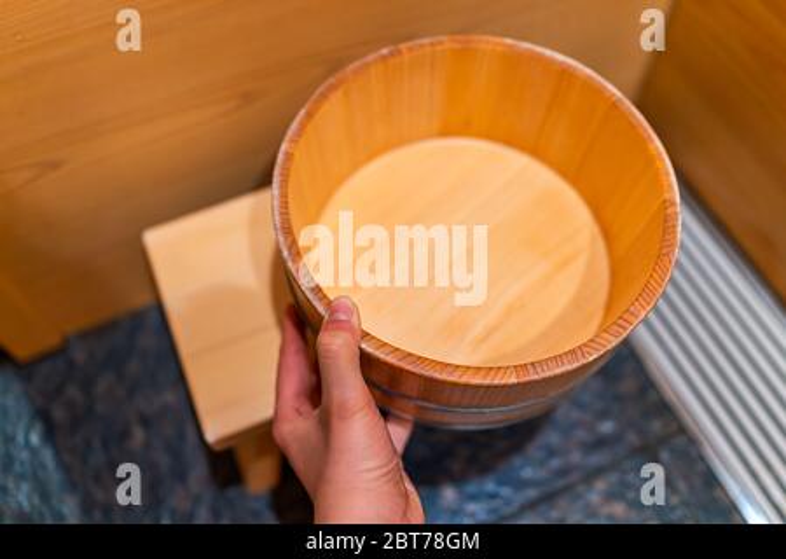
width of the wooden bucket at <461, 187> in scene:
215 mm
